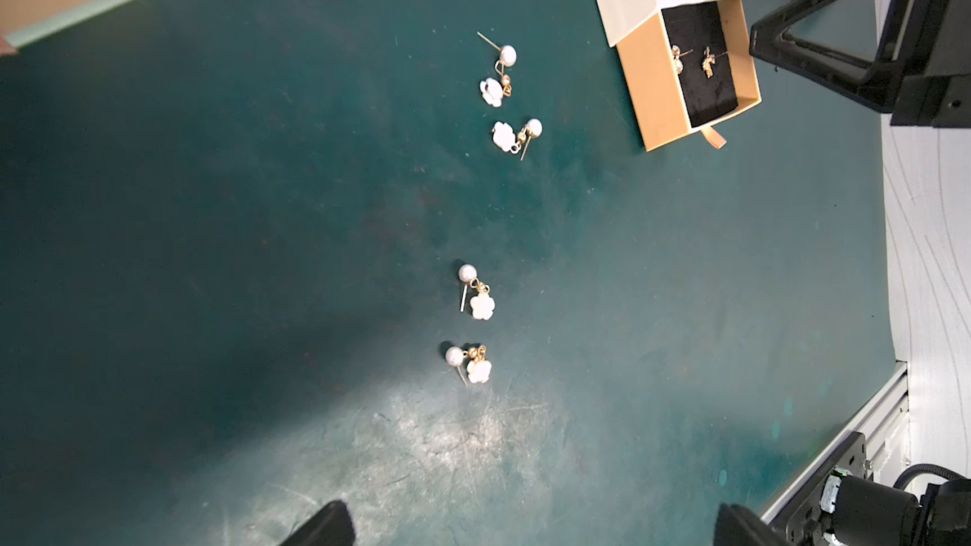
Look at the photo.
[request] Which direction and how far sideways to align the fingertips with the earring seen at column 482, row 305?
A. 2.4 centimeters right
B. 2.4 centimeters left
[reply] B. 2.4 centimeters left
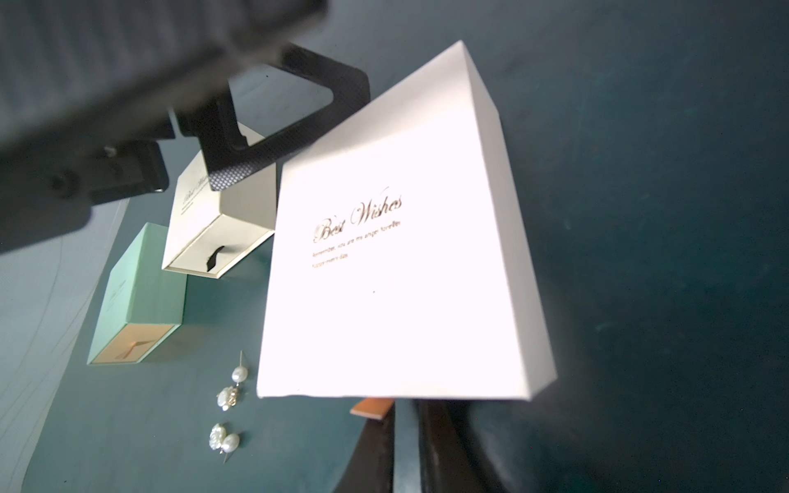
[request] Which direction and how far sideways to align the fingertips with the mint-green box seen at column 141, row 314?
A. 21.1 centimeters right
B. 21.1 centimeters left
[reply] B. 21.1 centimeters left
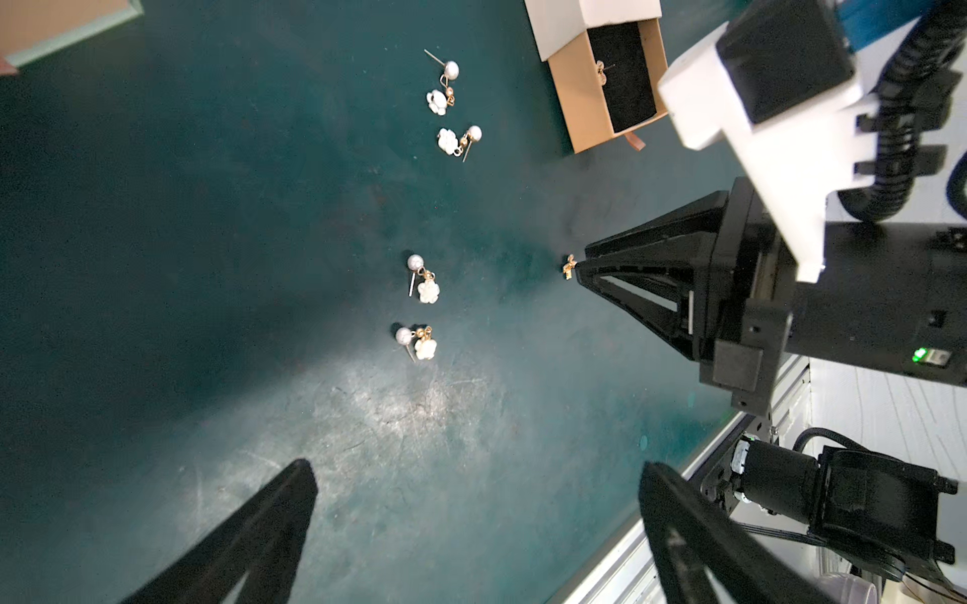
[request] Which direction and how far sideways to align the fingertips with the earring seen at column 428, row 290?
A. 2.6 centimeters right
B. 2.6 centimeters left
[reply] B. 2.6 centimeters left
